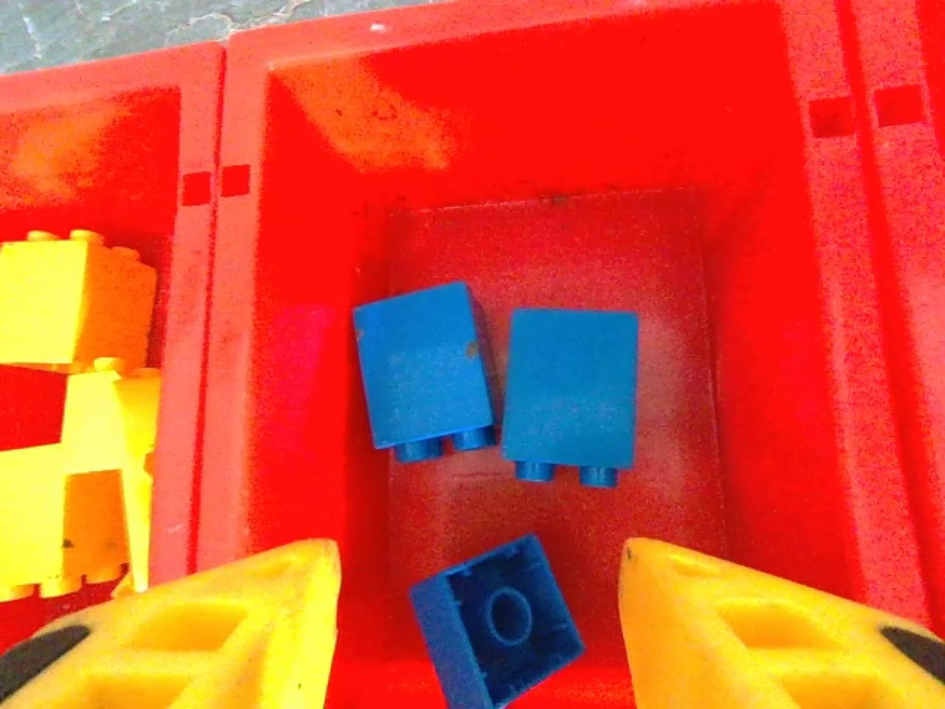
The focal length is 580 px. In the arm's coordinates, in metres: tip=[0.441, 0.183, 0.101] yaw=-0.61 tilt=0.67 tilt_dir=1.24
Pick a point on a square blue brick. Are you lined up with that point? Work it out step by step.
Square blue brick: at (418, 343)
Spot straight below the gripper: (537, 518)
Error right in the image ≈ -0.025 m
Error up in the image ≈ 0.047 m
Image right, in the arm's axes = (cos(yaw), sin(yaw)) = (cos(-0.61), sin(-0.61)) = (0.820, -0.573)
Image up, in the arm's axes = (-sin(yaw), cos(yaw)) = (0.573, 0.820)
Move = error right × image right + error up × image up = -0.025 × (0.820, -0.573) + 0.047 × (0.573, 0.820) = (0.006, 0.053) m
New position = tip + move = (0.441, 0.183) + (0.006, 0.053) = (0.447, 0.236) m
Distance to move = √(0.006² + 0.053²) = 0.053 m
Lined up (within 0.02 m)? 0.053 ≥ 0.02, so no
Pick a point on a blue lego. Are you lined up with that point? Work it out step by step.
Blue lego: at (499, 634)
Spot straight below the gripper: (537, 518)
Error right in the image ≈ -0.006 m
Error up in the image ≈ -0.024 m
Image right, in the arm's axes = (cos(yaw), sin(yaw)) = (cos(-0.61), sin(-0.61)) = (0.820, -0.573)
Image up, in the arm's axes = (-sin(yaw), cos(yaw)) = (0.573, 0.820)
Move = error right × image right + error up × image up = -0.006 × (0.820, -0.573) + (-0.024) × (0.573, 0.820) = (-0.019, -0.016) m
New position = tip + move = (0.441, 0.183) + (-0.019, -0.016) = (0.422, 0.167) m
Distance to move = √((-0.019)² + (-0.016)²) = 0.025 m
Lined up (within 0.02 m)? 0.025 ≥ 0.02, so no
